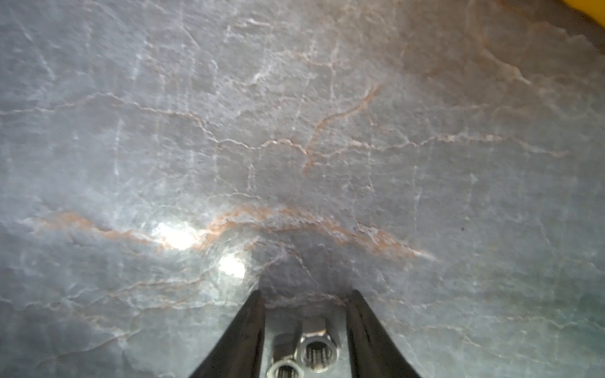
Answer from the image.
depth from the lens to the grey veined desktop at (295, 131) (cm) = 8.6
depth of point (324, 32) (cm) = 8.1
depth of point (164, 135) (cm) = 8.6
